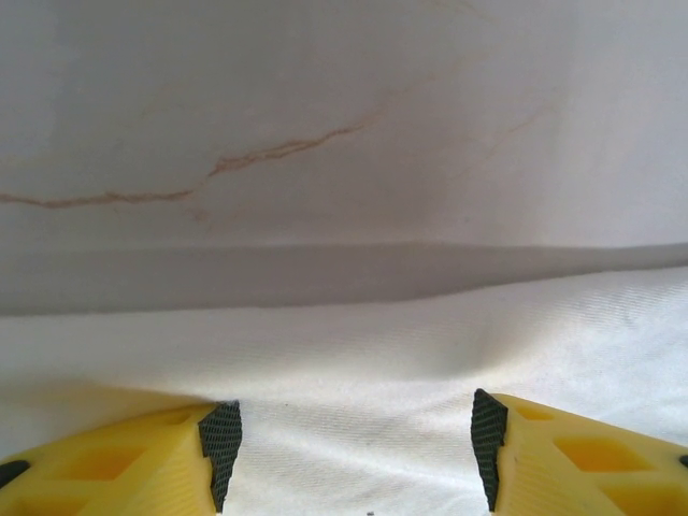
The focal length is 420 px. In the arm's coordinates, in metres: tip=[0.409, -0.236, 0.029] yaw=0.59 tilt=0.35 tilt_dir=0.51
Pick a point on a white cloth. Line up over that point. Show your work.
White cloth: at (355, 392)
Going straight down, the gripper lands at: (341, 393)
Offset right in the image ≈ 0.004 m
Offset up in the image ≈ -0.001 m
Image right, in the arm's axes = (cos(yaw), sin(yaw)) = (cos(0.59), sin(0.59)) = (0.831, 0.556)
Image up, in the arm's axes = (-sin(yaw), cos(yaw)) = (-0.556, 0.831)
Move = offset right × image right + offset up × image up = 0.004 × (0.831, 0.556) + (-0.001) × (-0.556, 0.831) = (0.004, 0.001) m
New position = tip + move = (0.409, -0.236) + (0.004, 0.001) = (0.413, -0.235) m
Distance to move = √(0.004² + 0.001²) = 0.004 m
Lined up before moving (within 0.02 m)? 0.004 < 0.02, so yes
